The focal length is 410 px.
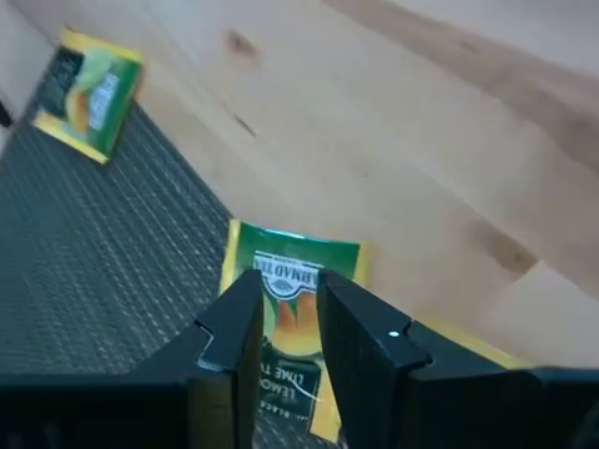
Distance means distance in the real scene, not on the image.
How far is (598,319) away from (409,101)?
0.091m

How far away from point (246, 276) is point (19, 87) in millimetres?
263

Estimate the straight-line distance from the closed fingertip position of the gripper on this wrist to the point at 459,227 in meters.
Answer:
0.067

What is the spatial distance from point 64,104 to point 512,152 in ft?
0.792

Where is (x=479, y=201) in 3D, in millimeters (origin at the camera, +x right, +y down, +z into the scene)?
(60, -8, 142)

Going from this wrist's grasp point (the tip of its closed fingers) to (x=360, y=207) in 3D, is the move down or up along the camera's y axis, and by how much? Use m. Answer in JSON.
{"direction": "up", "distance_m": 0.025}

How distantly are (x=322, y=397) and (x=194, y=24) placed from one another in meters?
0.182

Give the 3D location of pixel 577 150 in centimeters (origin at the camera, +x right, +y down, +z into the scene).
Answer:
(8.4, -2.3, 13.2)

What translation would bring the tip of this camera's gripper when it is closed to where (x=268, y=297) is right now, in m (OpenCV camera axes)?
(-0.012, 0.012, 0.056)

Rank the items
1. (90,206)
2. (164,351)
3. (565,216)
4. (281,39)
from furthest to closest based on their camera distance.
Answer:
(90,206)
(281,39)
(565,216)
(164,351)

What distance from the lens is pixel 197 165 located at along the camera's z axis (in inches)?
7.54

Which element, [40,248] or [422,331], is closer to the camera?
[422,331]

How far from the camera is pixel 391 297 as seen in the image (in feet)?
0.497

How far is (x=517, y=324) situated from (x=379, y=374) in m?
0.086

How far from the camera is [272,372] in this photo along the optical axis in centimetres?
16.3

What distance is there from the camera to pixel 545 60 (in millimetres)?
136

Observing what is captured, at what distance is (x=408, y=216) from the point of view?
15.1 centimetres

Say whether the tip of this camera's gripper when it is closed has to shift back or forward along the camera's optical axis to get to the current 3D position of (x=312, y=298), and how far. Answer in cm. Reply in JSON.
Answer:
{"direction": "forward", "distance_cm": 5.0}

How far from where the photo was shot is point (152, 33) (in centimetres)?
20.9

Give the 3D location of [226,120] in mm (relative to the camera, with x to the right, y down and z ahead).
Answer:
(-34, -48, 186)

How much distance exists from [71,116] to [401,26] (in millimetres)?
193

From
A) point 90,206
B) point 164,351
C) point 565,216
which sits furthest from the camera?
point 90,206

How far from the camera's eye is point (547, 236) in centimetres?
13.4

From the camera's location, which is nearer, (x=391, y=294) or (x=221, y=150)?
(x=391, y=294)

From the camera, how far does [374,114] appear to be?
0.158m

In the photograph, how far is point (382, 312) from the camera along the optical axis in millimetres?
81

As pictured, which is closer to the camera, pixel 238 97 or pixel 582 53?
pixel 582 53
